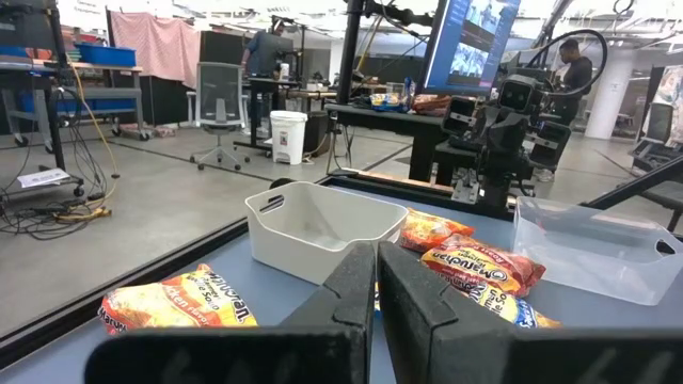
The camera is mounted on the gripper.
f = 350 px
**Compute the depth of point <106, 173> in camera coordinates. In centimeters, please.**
325.0

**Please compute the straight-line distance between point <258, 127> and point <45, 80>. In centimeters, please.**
234.6

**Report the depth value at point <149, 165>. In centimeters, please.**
361.1

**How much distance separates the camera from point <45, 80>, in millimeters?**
2615

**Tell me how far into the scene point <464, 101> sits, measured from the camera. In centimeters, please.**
57.3

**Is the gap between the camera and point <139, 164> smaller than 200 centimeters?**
no

